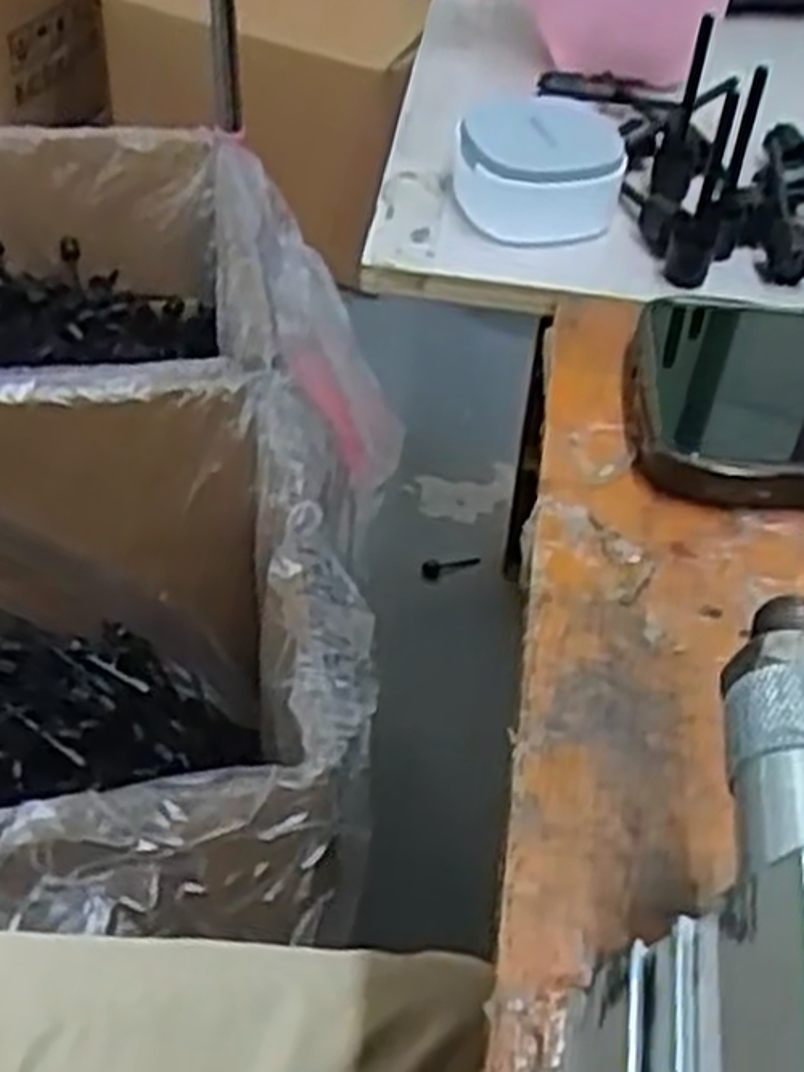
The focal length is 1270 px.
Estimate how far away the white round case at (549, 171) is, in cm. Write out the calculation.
Edge pixels: (451, 171), (625, 171)
Real size ≈ 6.0 cm
Size in pixels = 625 − 451 = 174 px
Distance = focal length × real size ÷ size in pixels = 1270 × 6.0 ÷ 174 = 43.8 cm
